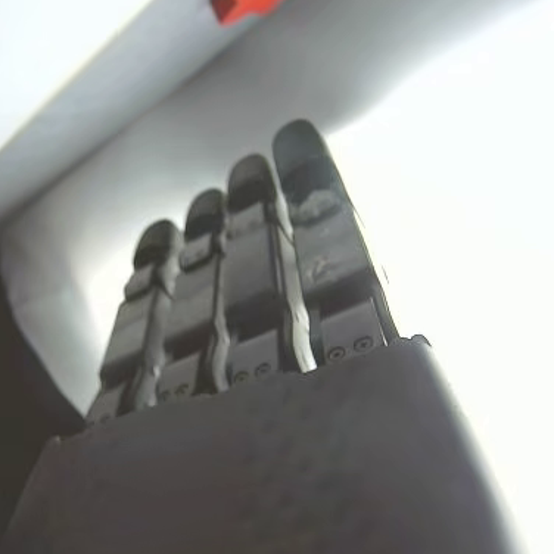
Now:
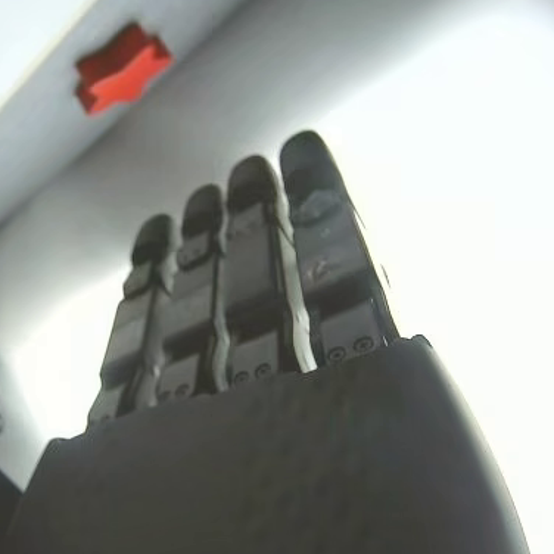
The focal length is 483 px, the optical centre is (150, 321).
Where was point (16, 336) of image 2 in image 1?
[99, 266]
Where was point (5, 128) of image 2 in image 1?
[138, 31]
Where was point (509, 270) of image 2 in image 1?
out of view
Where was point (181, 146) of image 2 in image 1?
[300, 71]
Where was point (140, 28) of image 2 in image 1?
out of view
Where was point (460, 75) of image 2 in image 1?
out of view
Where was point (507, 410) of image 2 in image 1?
out of view
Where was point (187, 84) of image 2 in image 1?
[316, 2]
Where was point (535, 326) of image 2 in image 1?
out of view
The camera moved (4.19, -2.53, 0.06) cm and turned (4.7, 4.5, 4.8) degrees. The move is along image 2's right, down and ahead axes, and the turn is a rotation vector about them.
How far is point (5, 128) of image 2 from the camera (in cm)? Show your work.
Match in image 1: (138, 31)
Lens distortion: small
With the camera's turn undone = (138, 31) rotated by (-4.7, -4.5, -4.8) degrees = (80, 84)
Shift in x = 80 - 5 = 75 px
Pixels from centre = 80 - 150 = -70 px
Depth = (focal length * move right - pixels from centre * move ahead) / shift = (483 * 4.19 - (-70) * 0.06) / 75 = (2023.77 - (-4.2)) / 75 = 2027.97 / 75 = 27.0 cm
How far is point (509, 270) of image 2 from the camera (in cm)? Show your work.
Match in image 1: out of view, so can't triangulate
Depth: about 33.5 cm
